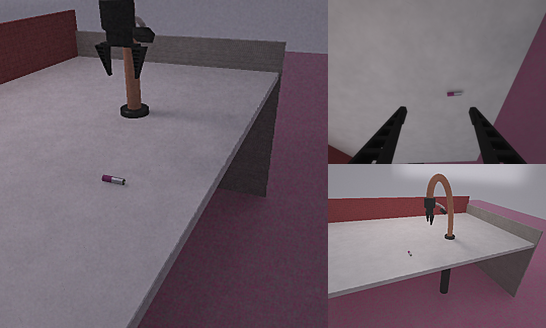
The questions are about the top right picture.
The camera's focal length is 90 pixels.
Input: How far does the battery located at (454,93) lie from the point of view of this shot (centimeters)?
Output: 32.9 centimeters
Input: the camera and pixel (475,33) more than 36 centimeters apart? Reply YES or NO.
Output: NO
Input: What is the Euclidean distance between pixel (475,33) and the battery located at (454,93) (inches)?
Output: 7.6 inches
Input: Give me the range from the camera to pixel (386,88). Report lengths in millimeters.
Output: 330 millimeters
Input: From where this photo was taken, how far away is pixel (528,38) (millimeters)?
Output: 235 millimeters
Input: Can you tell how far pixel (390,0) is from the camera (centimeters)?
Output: 19.1 centimeters
